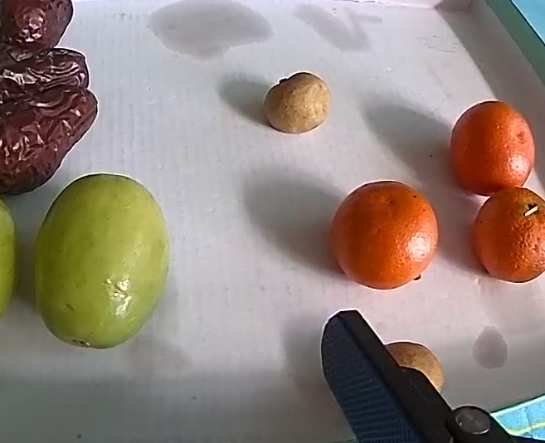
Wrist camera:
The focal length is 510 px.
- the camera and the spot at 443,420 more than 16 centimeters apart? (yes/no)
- No.
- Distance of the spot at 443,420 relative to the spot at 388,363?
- Around 1.9 centimeters.
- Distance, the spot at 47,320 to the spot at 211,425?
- Around 5.7 centimeters.
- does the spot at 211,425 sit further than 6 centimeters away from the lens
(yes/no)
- Yes.
